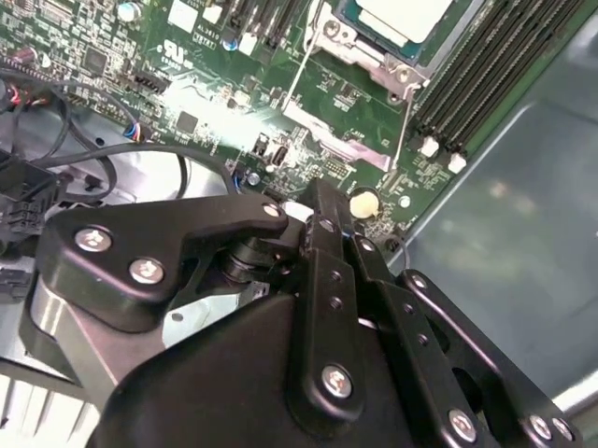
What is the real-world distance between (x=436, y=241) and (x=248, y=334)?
0.609 ft

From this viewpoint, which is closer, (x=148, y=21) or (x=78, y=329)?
(x=78, y=329)

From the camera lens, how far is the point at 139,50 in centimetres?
20.5

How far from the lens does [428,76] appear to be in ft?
0.677

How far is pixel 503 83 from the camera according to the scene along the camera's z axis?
20.7cm

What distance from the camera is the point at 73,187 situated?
0.257m

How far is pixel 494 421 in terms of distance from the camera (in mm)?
87

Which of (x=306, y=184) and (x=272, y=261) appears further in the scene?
(x=306, y=184)

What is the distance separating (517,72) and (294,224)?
0.169 meters

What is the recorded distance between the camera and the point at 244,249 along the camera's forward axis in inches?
4.23

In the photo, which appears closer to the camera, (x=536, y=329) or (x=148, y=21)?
(x=536, y=329)

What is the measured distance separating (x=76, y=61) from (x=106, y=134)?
0.048m

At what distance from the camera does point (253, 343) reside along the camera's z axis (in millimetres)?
69

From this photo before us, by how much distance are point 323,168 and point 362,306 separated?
14.6cm

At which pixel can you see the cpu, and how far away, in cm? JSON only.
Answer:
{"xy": [396, 14], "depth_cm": 18.6}

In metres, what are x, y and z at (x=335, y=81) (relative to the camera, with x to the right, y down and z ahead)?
(0.022, -0.080, 0.211)

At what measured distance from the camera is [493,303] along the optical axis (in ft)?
0.546

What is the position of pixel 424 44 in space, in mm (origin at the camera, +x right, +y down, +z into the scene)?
(68, -95, 196)
